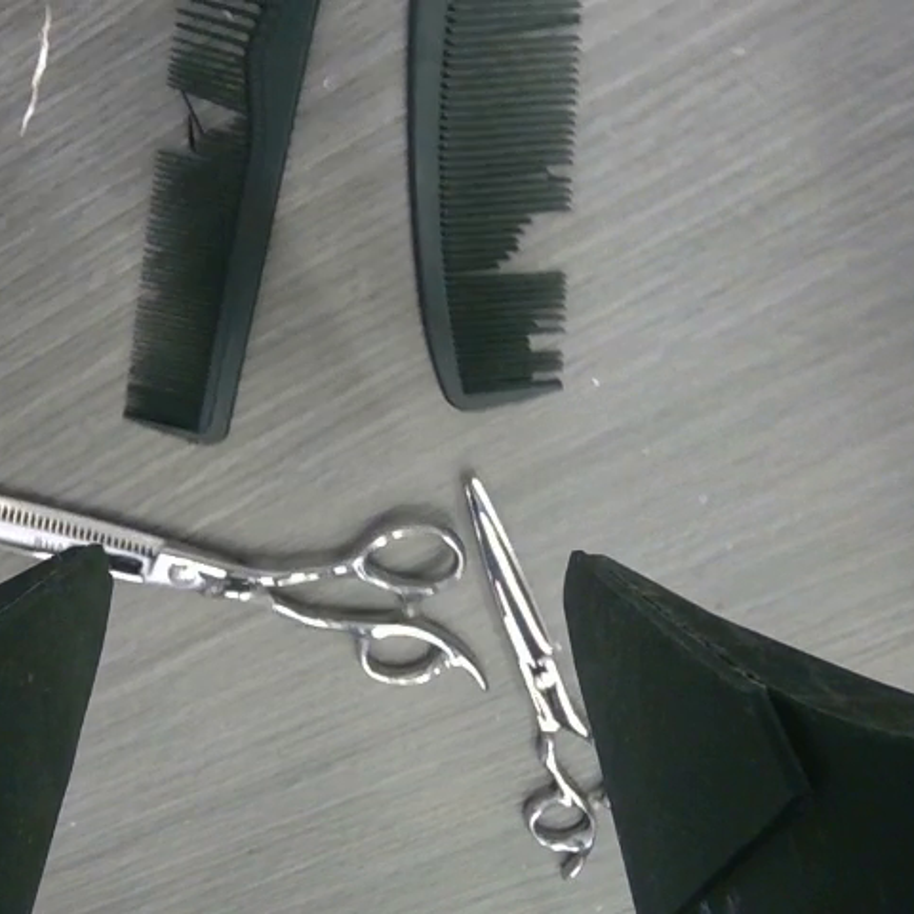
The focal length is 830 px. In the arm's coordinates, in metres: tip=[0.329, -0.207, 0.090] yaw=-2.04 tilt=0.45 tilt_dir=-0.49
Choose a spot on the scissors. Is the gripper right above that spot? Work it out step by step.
Scissors: pixel (19, 524)
Spot straight below the gripper: (331, 421)
Offset right in the picture: about -0.085 m
Offset up in the picture: about -0.031 m
Picture right, in the arm's axes = (cos(yaw), sin(yaw)) = (cos(-2.04), sin(-2.04)) = (-0.452, -0.892)
Picture up, in the arm's axes = (-sin(yaw), cos(yaw)) = (0.892, -0.452)
Move = offset right * picture right + offset up * picture up = -0.085 * (-0.452, -0.892) + (-0.031) * (0.892, -0.452) = (0.011, 0.090) m
New position = tip + move = (0.329, -0.207) + (0.011, 0.090) = (0.340, -0.117) m
Distance to move = sqrt(0.011^2 + 0.090^2) = 0.091 m
Lined up (within 0.02 m)? 0.091 >= 0.02, so no
